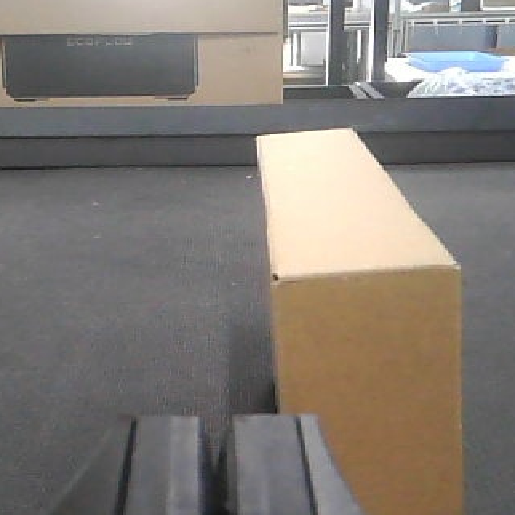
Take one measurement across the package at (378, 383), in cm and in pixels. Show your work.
Actual size ~ 5.4 cm
Edges: (278, 391), (459, 378)
Size in pixels = sqrt((459 - 278)**2 + (391 - 378)**2) = 181 px
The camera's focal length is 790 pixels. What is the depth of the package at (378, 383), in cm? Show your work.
Distance from the camera = focal length * actual size / size in pixels = 790 * 5.4 / 181 = 23.6 cm
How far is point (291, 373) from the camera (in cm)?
23.4
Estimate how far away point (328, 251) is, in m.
0.243
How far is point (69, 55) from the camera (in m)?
1.002
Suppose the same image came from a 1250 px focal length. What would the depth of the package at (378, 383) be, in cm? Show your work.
Distance from the camera = focal length * actual size / size in pixels = 1250 * 5.4 / 181 = 37.3 cm
